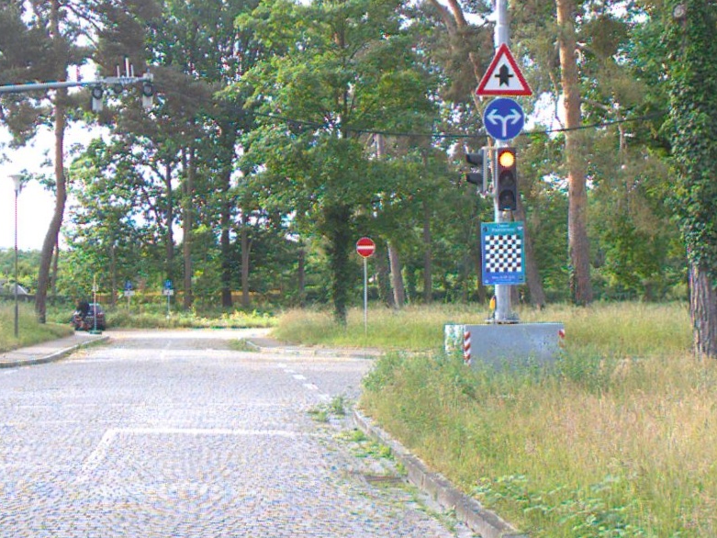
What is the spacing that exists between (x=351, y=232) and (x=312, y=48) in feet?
20.3

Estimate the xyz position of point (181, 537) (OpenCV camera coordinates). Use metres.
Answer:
(-1.15, 1.67, 9.57)

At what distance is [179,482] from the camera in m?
12.4

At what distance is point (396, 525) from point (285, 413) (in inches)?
389

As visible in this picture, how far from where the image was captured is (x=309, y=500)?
11.6m

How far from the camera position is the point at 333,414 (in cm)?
2064

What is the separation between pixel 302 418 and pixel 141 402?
10.8ft

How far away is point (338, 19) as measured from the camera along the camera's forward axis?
52322 mm

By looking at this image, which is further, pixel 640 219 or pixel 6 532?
pixel 640 219

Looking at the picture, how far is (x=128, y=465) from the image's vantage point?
13.4 metres

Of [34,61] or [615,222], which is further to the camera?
[615,222]

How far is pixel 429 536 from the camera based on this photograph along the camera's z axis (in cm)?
1045

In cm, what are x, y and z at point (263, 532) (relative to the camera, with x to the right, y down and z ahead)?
(-64, 170, 995)

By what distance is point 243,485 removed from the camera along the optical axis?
40.4 ft

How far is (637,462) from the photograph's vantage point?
953cm

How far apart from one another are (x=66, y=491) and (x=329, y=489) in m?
2.18

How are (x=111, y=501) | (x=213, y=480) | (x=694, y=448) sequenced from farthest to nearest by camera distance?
1. (x=213, y=480)
2. (x=111, y=501)
3. (x=694, y=448)

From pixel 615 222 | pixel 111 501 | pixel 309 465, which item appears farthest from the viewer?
pixel 615 222

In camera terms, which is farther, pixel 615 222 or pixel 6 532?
pixel 615 222

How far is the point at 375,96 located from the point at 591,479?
44815 mm

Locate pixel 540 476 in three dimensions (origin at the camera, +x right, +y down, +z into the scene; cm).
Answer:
(131, 144, 1082)

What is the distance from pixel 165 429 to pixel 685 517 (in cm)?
995

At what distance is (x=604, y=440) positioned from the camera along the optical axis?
1013 cm
